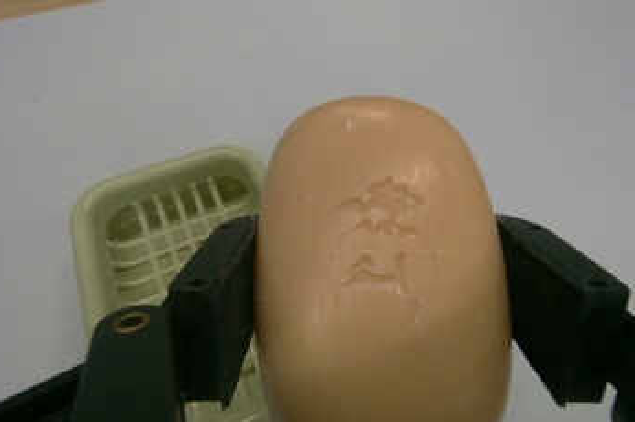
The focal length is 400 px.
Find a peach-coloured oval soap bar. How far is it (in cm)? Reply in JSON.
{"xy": [384, 307], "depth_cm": 7.3}
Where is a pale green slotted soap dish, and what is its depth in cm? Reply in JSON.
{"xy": [145, 215], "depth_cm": 18.5}
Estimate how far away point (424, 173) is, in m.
0.084
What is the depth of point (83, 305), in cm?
14.7
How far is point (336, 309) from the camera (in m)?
0.074
